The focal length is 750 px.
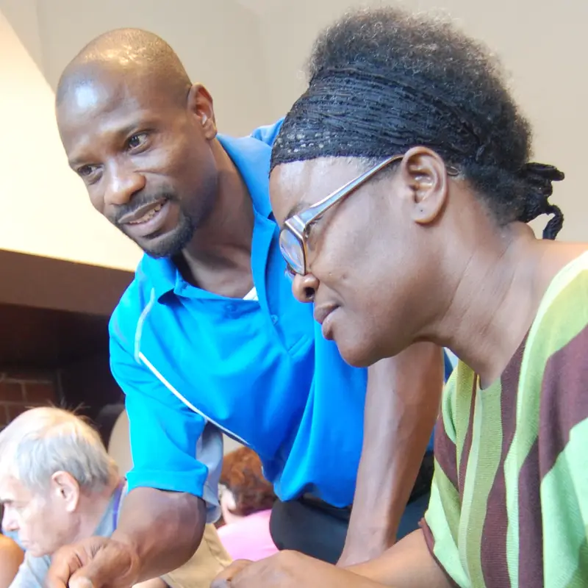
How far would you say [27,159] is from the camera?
2092mm

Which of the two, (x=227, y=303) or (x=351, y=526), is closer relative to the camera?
(x=351, y=526)

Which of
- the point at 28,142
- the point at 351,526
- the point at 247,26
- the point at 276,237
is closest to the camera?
the point at 351,526

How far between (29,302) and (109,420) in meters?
0.57

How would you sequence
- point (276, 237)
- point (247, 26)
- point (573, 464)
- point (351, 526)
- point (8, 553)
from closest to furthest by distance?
1. point (573, 464)
2. point (351, 526)
3. point (276, 237)
4. point (8, 553)
5. point (247, 26)

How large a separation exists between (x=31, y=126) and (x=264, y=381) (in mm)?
1385

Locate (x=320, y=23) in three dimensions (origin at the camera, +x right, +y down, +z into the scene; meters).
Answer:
(0.11, -1.10, 3.05)

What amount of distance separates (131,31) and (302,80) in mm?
423

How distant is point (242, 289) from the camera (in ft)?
3.68

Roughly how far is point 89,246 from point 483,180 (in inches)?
67.3

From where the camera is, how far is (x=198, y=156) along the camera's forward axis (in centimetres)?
105

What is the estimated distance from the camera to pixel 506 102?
25.9 inches

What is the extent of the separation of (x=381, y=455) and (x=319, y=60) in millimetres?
460

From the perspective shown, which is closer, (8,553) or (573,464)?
(573,464)

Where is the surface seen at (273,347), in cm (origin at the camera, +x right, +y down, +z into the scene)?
(-3, 8, 106)

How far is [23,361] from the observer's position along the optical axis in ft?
7.47

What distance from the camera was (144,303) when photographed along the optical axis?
1.14 m

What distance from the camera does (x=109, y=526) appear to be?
4.96 ft

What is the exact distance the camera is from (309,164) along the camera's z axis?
0.64m

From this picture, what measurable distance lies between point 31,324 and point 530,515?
1724mm

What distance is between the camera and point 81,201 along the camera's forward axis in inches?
86.0

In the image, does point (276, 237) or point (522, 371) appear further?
point (276, 237)

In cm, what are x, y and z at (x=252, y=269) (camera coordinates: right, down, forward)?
(-6, -4, 108)
